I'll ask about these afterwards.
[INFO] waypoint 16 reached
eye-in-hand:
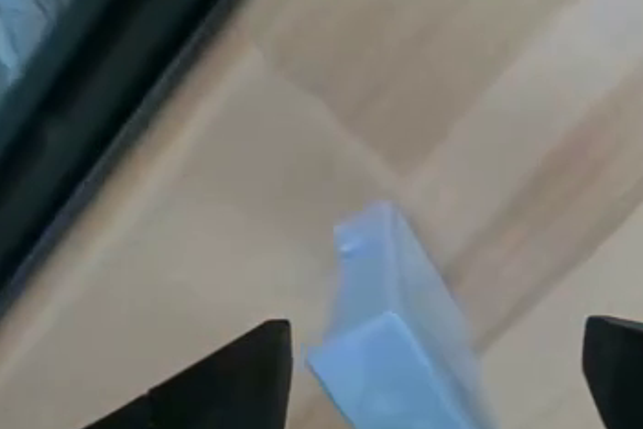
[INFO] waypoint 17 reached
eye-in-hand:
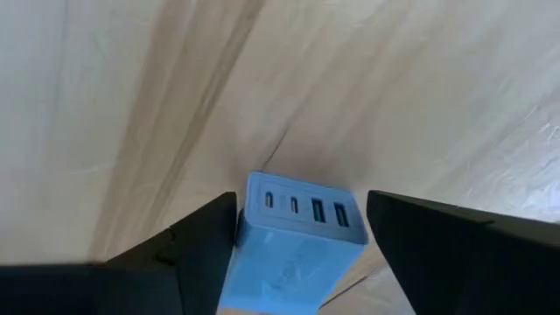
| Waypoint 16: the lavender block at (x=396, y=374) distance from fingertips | 2.5 centimeters. |
